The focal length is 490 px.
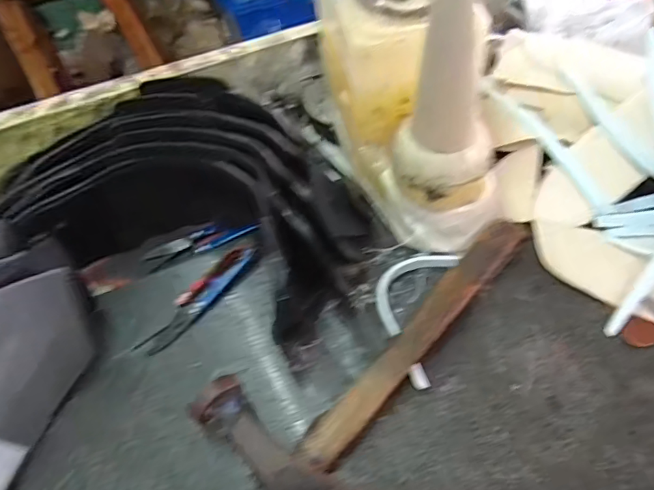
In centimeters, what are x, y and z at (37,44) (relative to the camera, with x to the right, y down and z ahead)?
(-59.0, -41.1, 120.1)

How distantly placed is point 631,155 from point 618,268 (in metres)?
0.092

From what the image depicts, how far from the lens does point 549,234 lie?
357 millimetres

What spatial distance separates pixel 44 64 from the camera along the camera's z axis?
1226 millimetres

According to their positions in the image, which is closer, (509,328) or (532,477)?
(532,477)

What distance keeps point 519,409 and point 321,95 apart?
1.119 ft

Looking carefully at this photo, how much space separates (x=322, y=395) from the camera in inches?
12.38

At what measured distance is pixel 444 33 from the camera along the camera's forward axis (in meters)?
0.262

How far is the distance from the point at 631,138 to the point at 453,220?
0.159m

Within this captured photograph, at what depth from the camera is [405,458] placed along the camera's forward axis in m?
0.284

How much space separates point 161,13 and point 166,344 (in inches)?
63.94

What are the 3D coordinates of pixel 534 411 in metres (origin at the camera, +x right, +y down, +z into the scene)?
(0.136, 0.108, 0.291)

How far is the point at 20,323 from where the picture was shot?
319 millimetres

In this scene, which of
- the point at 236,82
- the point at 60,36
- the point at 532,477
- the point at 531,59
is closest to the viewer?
the point at 532,477

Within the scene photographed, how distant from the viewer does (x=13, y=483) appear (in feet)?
0.997

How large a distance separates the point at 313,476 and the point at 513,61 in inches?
14.69

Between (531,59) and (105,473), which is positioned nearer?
(105,473)

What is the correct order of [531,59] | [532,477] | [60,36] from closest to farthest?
[532,477]
[531,59]
[60,36]

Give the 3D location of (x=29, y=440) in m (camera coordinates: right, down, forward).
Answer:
(-0.173, 0.118, 0.313)

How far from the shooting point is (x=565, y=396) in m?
0.294

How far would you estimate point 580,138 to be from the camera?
382 millimetres

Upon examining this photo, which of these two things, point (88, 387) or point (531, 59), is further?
point (531, 59)

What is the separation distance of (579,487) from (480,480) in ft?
0.194
